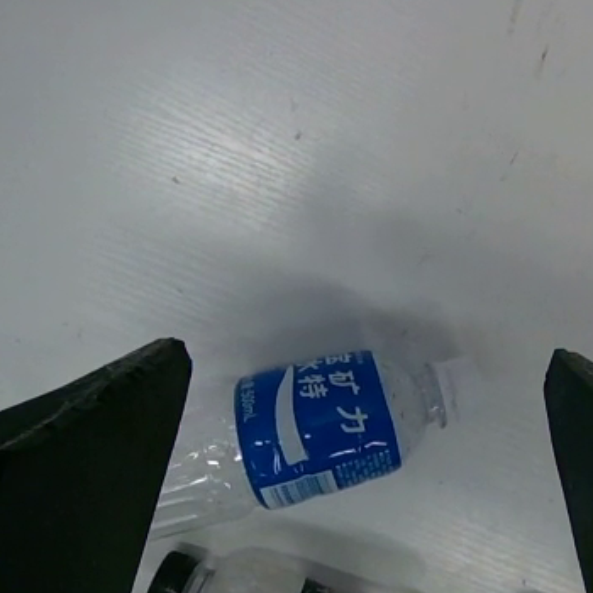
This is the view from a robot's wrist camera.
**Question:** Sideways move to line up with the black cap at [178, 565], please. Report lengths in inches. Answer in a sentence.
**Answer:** Measured sideways from the fingers, the position of the black cap at [178, 565] is 4.1 inches left.

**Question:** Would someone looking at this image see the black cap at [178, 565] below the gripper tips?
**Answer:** Yes.

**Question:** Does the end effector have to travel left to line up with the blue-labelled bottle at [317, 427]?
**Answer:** yes

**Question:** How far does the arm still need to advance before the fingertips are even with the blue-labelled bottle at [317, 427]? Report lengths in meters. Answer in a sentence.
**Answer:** Counting only the direction the gripper points, the blue-labelled bottle at [317, 427] is ahead of the jaw tips by 0.053 meters.

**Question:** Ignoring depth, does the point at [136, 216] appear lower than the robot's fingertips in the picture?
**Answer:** No.

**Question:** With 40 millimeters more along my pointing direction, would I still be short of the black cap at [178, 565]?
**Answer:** no

